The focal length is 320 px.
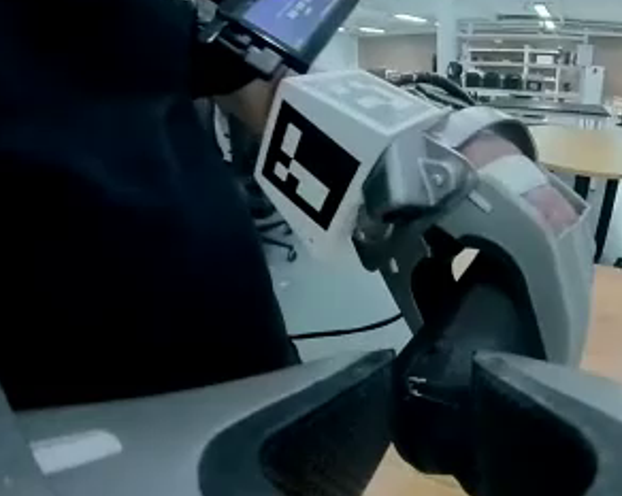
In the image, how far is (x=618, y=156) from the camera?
942mm

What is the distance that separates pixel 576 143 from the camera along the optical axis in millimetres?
1168

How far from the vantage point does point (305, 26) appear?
0.269m

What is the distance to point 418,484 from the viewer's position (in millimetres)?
305

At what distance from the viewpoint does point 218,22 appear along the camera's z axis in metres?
0.253

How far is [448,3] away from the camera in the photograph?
323.0 cm
